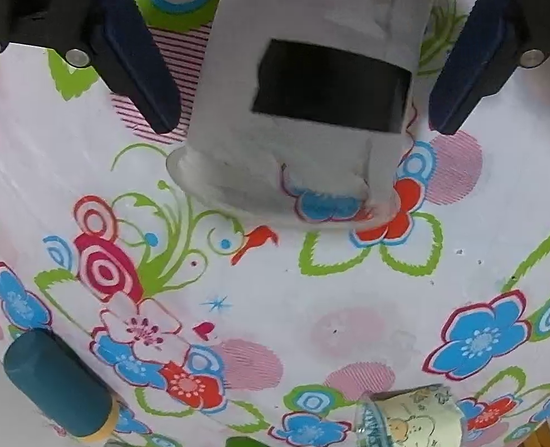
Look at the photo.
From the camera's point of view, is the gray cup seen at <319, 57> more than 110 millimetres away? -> No
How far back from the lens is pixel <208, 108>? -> 88 millimetres
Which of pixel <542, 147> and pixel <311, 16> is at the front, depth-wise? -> Pixel <311, 16>
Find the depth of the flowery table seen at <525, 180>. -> 143 millimetres
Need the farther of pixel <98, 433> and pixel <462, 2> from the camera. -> Pixel <98, 433>
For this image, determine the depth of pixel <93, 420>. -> 238 millimetres
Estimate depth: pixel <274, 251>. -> 177 millimetres
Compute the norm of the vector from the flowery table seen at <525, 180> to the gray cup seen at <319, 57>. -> 139 millimetres
